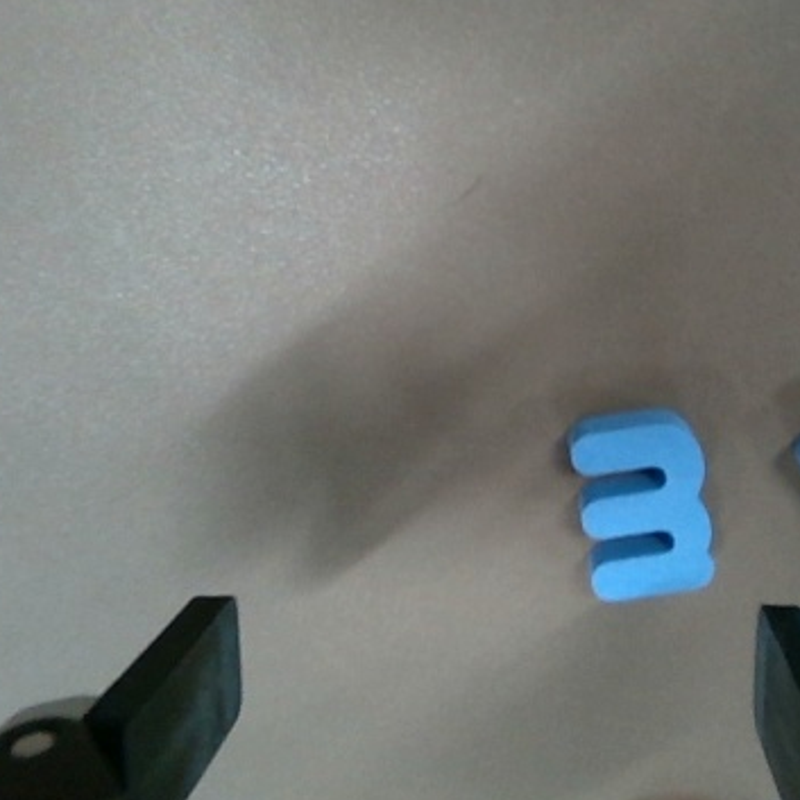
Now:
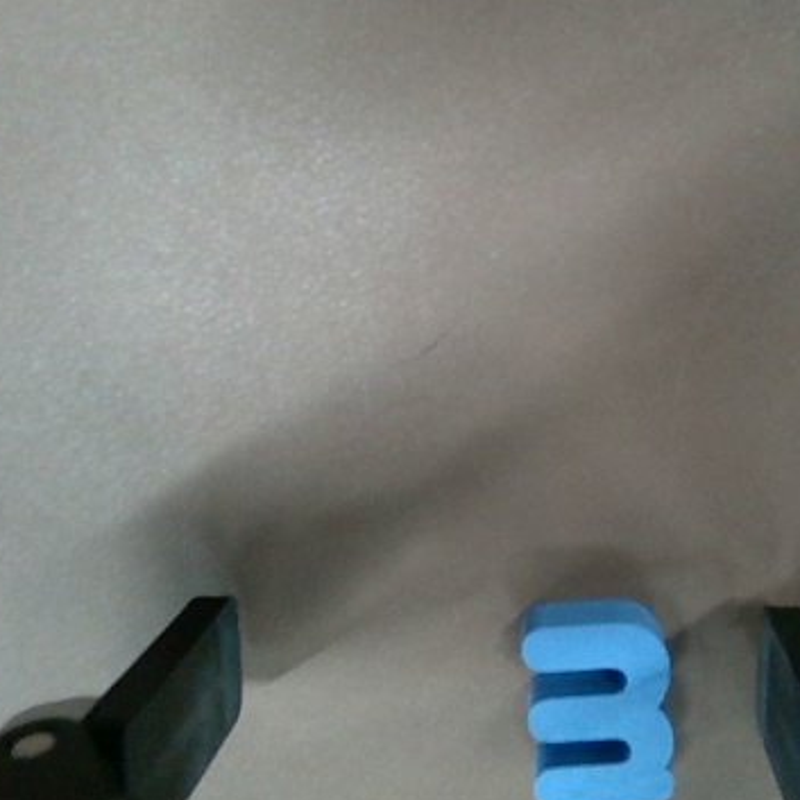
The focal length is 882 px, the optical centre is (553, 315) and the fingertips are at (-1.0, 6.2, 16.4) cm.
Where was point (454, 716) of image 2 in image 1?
[515, 528]
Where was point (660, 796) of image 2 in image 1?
[703, 579]
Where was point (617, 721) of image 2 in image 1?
[661, 514]
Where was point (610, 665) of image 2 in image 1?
[651, 463]
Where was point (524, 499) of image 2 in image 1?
[563, 324]
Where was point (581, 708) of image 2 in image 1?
[627, 505]
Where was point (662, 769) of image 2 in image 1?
[704, 554]
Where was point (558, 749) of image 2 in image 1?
[610, 544]
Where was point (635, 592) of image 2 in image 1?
[669, 397]
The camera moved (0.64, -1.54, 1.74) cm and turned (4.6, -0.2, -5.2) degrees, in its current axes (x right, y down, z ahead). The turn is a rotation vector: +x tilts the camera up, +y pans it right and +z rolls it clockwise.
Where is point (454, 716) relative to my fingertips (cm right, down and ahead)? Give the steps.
Match in image 1: (515, 528)
Lens distortion: small
Without the rotation = (515, 528) rotated by (-4.6, 0.2, 5.2) degrees = (494, 600)
Shift in y = 600 - 716 = -116 px
Pixels from centre = 600 - 315 = 285 px
Depth = (focal length * move down - pixels from centre * move ahead) / shift = (882 * (-1.54) - 285 * 1.74) / (-116) = (-1358.28 - 495.9) / (-116) = -1854.18 / (-116) = 16.0 cm
Right of the camera = (x - centre x) * depth / focal length = (454 - 553) * 16.0 / 882 = -1.8 cm
Down from the camera = (y - centre y) * depth / focal length = (716 - 315) * 16.0 / 882 = 7.3 cm
From the fingertips = (right, down, depth) - fingertips = (-1.8, 7.3, 16.0) - (-1.0, 6.2, 16.4) = (-0.8, 1.1, -0.4) cm
Is that point where the fingertips would close? maybe
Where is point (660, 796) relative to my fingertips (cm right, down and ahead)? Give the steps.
Match in image 1: (703, 579)
Lens distortion: small
Without the rotation = (703, 579) rotated by (-4.6, 0.2, 5.2) degrees = (682, 672)
Shift in y = 672 - 796 = -124 px
Pixels from centre = 672 - 315 = 357 px
Depth = (focal length * move down - pixels from centre * move ahead) / shift = (882 * (-1.54) - 357 * 1.74) / (-124) = (-1358.28 - 621.18) / (-124) = -1979.46 / (-124) = 16.0 cm
Right of the camera = (x - centre x) * depth / focal length = (660 - 553) * 16.0 / 882 = 1.9 cm
Down from the camera = (y - centre y) * depth / focal length = (796 - 315) * 16.0 / 882 = 8.7 cm
From the fingertips = (right, down, depth) - fingertips = (1.9, 8.7, 16.0) - (-1.0, 6.2, 16.4) = (2.9, 2.5, -0.4) cm
Is that point where the fingertips would close? no
